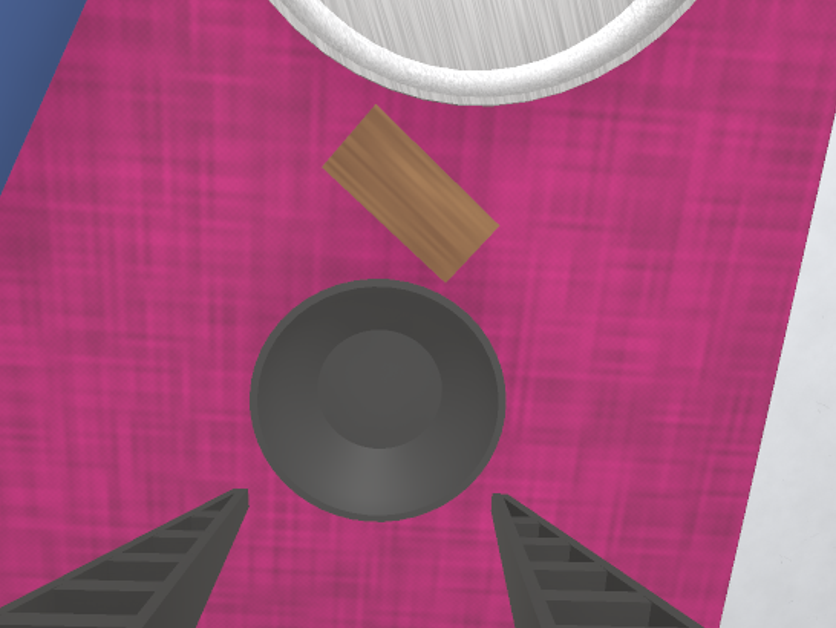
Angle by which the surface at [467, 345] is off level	46°
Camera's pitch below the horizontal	79°
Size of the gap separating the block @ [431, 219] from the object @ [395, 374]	0.5 centimeters
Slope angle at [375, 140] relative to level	0°
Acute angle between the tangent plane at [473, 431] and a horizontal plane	44°
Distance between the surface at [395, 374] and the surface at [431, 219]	6.7 centimeters
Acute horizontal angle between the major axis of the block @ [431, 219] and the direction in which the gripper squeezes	42°
